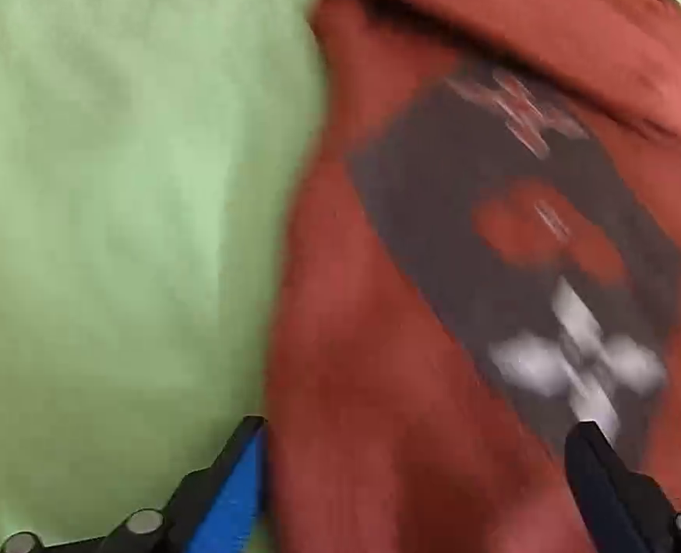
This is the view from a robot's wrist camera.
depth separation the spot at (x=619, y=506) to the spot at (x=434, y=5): 14.2 cm
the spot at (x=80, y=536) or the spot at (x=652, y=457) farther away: the spot at (x=652, y=457)
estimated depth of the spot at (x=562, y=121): 21.9 cm
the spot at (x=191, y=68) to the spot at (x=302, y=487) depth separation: 7.3 cm
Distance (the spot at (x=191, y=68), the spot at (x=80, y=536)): 17.0 cm
